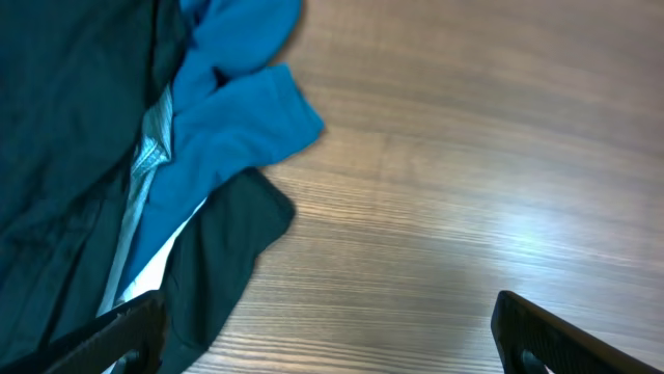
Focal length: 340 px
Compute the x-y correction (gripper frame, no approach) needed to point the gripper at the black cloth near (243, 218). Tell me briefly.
It's 8.3 centimetres left and 9.1 centimetres down.
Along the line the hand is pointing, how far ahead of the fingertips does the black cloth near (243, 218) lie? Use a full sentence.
The black cloth near (243, 218) lies ahead of the gripper tips, along the gripper axis, by 19.7 centimetres.
